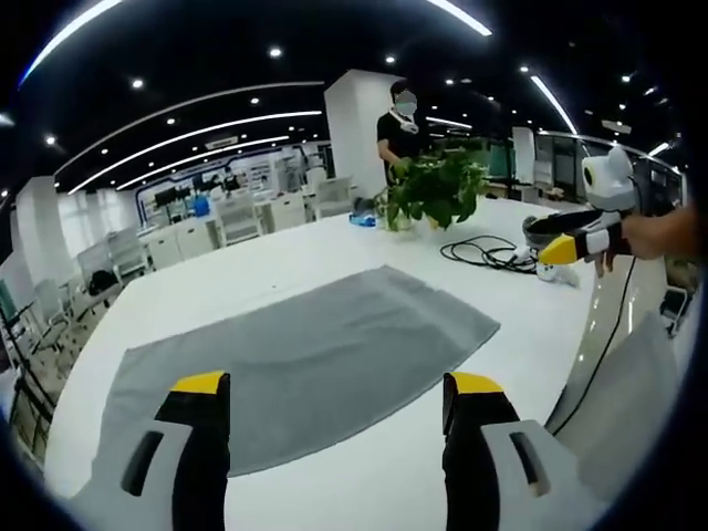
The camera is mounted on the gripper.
Question: i need the depth for the spot at pixel (490, 337)
I need it in cm.
Answer: 32.2 centimeters

Question: i need the depth for the spot at pixel (350, 139)
I need it in cm.
Answer: 343.5 centimeters

Question: i need the depth for the spot at pixel (511, 318)
I need it in cm.
Answer: 35.0 centimeters

Question: i need the depth for the spot at pixel (177, 273)
I need it in cm.
Answer: 80.7 centimeters

Question: i need the depth for the spot at pixel (333, 184)
I need it in cm.
Answer: 285.1 centimeters

Question: i need the depth for the grey towel at (288, 360)
I need it in cm.
Answer: 34.7 centimeters

Question: The spot at pixel (313, 197) and the spot at pixel (230, 326): which one is nearer to the camera?
Answer: the spot at pixel (230, 326)

Question: What's the length of the vector from the spot at pixel (333, 184) to the grey towel at (288, 360)? I need it in cm.
Answer: 279.4 centimeters

